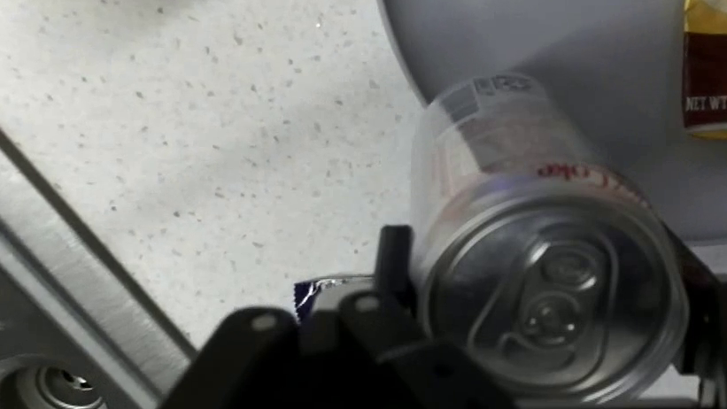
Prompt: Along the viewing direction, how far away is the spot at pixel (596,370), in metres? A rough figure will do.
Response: approx. 0.14 m

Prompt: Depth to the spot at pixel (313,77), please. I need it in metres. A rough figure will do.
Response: approx. 0.26 m

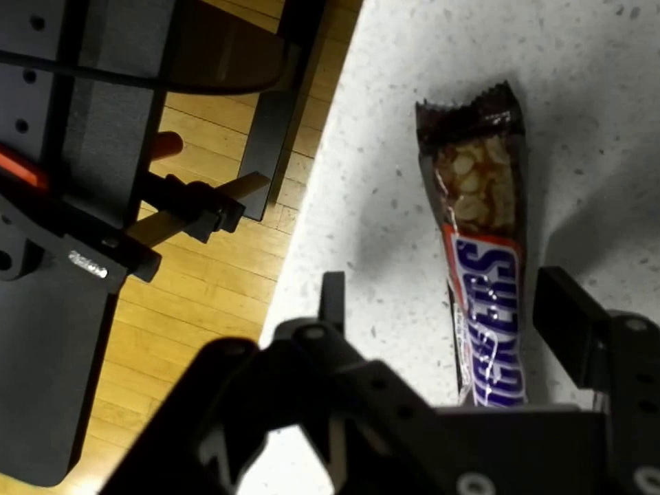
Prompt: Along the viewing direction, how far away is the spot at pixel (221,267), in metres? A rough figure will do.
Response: approx. 1.15 m

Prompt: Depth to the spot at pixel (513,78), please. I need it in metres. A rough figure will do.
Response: approx. 0.16 m

